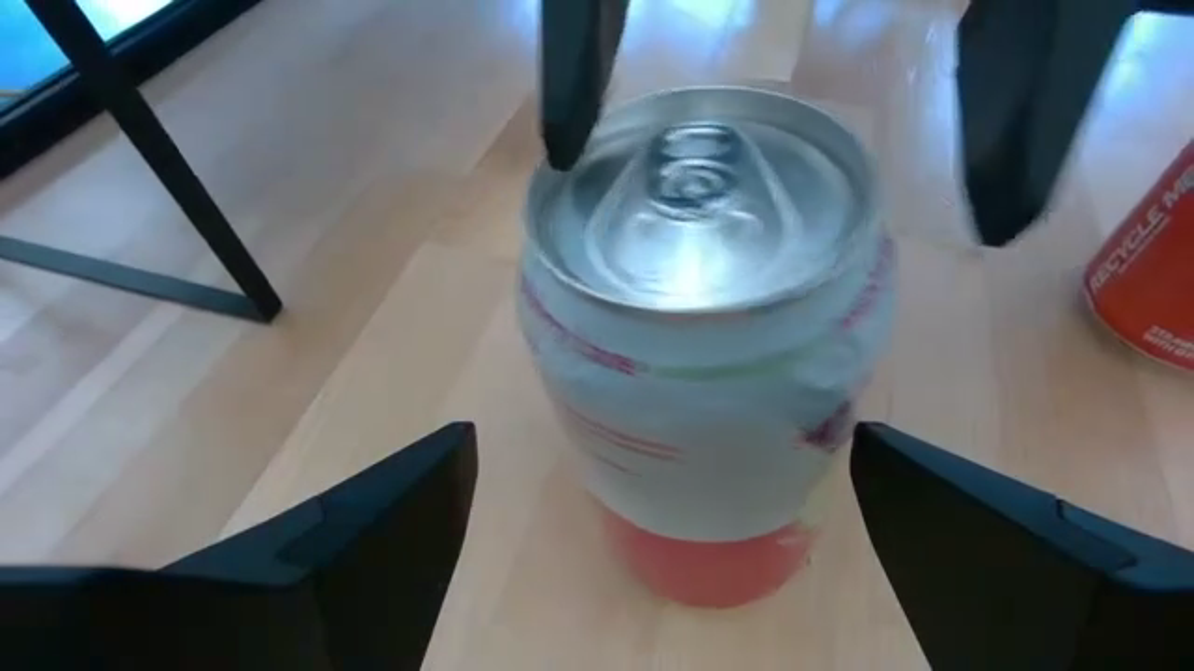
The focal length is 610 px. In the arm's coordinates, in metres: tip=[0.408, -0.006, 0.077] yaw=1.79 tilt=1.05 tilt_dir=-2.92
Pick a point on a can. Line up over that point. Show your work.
Can: at (706, 291)
Where the gripper would land: (658, 446)
Offset right in the picture ≈ 0.006 m
Offset up in the picture ≈ 0.009 m
Picture right, in the arm's axes = (cos(yaw), sin(yaw)) = (cos(1.79), sin(1.79)) = (-0.217, 0.976)
Picture up, in the arm's axes = (-sin(yaw), cos(yaw)) = (-0.976, -0.217)
Move = offset right * picture right + offset up * picture up = 0.006 * (-0.217, 0.976) + 0.009 * (-0.976, -0.217) = (-0.010, 0.004) m
New position = tip + move = (0.408, -0.006) + (-0.010, 0.004) = (0.398, -0.002) m
Distance to move = sqrt((-0.010)^2 + 0.004^2) = 0.011 m
Lined up before the move (within 0.02 m)? 0.011 < 0.02, so yes
